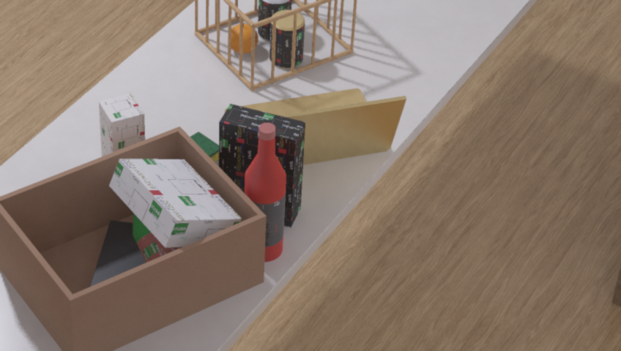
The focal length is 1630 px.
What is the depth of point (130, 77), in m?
3.513
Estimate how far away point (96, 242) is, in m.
3.119
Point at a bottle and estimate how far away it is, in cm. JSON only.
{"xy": [268, 190], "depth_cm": 298.2}
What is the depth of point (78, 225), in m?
3.108
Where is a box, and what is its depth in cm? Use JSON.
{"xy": [171, 200], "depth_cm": 292.5}
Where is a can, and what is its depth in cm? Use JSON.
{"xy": [286, 40], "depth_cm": 350.4}
